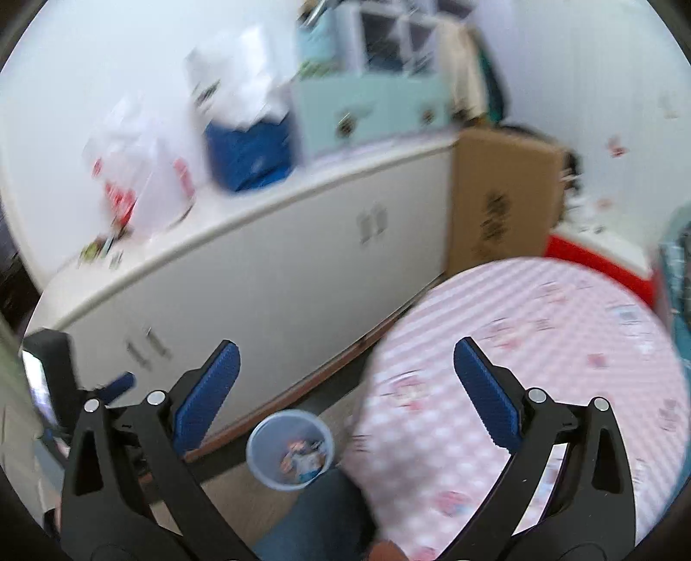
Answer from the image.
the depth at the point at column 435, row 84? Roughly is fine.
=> 35 inches
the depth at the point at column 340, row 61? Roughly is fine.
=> 27 inches
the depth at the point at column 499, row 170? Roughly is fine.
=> 34 inches
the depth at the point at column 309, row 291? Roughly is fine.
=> 32 inches
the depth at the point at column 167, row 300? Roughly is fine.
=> 20 inches
